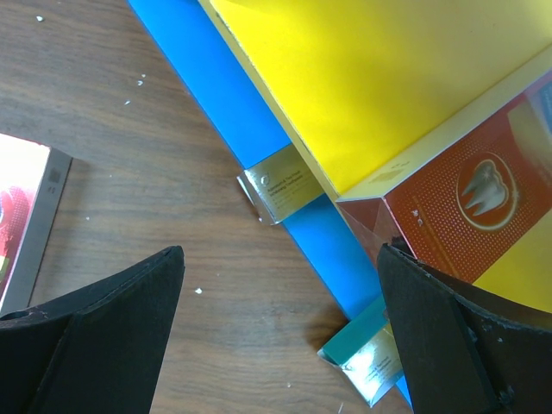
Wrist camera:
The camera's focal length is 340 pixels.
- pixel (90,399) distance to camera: 8.0 centimetres
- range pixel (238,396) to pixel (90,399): 24.5 centimetres
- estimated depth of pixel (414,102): 18.1 centimetres
